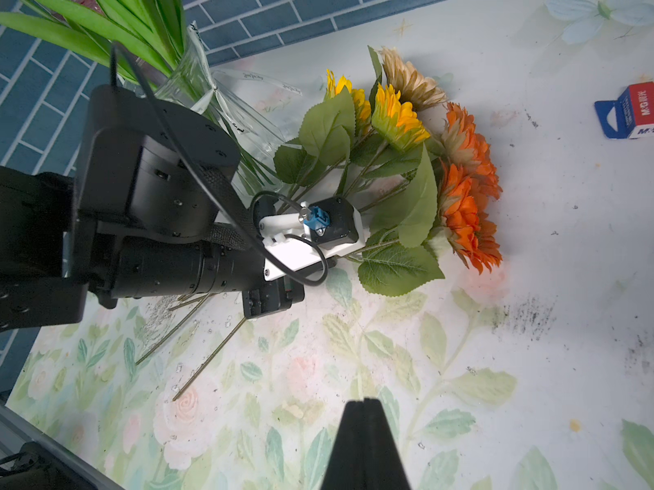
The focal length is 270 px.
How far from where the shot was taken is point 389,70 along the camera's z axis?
0.32 m

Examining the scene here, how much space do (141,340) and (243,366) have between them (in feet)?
0.69

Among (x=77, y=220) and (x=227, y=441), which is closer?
(x=77, y=220)

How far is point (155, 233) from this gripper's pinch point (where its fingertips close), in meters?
0.15

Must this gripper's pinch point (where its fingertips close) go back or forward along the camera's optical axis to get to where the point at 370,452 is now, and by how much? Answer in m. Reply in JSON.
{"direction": "back", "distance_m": 0.023}

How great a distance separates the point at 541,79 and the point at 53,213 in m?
0.45

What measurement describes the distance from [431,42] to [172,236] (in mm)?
432

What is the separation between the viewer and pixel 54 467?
433mm

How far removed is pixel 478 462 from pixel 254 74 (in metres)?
0.65

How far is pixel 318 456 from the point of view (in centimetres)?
28.0

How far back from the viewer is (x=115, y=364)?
1.536ft

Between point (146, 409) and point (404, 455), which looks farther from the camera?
point (146, 409)

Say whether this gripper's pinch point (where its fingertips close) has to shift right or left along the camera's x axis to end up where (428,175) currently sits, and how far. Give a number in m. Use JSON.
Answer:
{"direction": "right", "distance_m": 0.076}

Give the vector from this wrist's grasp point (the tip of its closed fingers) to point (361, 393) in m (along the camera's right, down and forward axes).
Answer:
(0.026, 0.091, 0.188)

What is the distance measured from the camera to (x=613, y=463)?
7.01 inches

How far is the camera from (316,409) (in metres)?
0.30

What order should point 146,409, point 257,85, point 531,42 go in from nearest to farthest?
point 531,42, point 146,409, point 257,85

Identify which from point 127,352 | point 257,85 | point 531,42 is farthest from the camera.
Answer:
point 257,85

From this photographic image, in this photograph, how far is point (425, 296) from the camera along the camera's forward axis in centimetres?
28.2

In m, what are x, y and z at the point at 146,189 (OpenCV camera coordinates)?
(-0.095, -0.027, 0.161)

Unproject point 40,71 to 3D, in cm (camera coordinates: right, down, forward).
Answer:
(-56.4, -32.1, 63.1)

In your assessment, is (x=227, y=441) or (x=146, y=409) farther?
(x=146, y=409)

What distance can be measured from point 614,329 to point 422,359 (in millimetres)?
162

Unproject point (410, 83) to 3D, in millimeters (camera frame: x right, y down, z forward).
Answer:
(98, -174, 317)

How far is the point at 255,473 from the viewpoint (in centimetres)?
30.5

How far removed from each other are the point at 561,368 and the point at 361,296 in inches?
7.68

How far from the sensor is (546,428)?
0.20 meters
